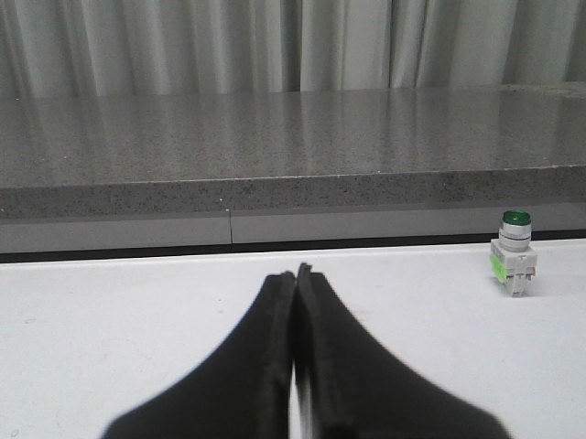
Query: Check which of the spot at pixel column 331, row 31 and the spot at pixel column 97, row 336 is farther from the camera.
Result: the spot at pixel column 331, row 31
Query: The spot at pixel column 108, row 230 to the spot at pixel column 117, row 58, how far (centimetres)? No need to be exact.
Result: about 66cm
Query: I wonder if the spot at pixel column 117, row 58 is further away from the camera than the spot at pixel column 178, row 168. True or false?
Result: true
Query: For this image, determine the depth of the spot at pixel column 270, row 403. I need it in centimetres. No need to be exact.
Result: about 6cm
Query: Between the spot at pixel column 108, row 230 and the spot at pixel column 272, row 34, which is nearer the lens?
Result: the spot at pixel column 108, row 230
